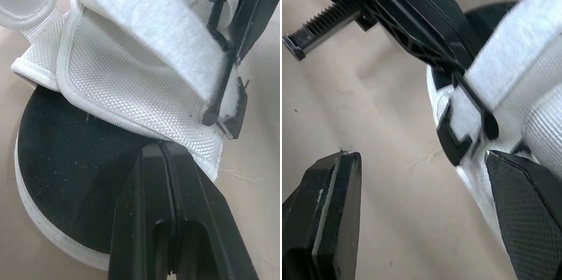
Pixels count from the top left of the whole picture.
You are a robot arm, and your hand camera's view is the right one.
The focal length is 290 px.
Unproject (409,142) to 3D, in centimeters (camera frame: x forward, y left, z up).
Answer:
(16.4, 0.7, -0.1)

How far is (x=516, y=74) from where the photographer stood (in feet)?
0.272

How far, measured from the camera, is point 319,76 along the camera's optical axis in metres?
0.187

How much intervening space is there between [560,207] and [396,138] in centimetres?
10.8

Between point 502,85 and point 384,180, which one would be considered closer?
point 502,85

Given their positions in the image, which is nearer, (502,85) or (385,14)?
(502,85)

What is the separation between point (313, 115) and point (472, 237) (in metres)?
0.118

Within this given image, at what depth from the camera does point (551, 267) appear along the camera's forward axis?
0.221ft

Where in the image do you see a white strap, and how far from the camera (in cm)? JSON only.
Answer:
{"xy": [542, 5], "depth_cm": 7.8}

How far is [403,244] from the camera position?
0.474 ft

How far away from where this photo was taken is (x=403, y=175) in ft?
0.515

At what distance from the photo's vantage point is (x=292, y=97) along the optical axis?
184mm

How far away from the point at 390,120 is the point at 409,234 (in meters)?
0.065

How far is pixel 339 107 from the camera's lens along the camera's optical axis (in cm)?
17.7

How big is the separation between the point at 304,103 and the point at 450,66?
4.25 inches

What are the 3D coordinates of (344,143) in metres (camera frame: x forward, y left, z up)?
(0.168, 0.046, -0.002)

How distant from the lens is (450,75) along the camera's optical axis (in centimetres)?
12.4
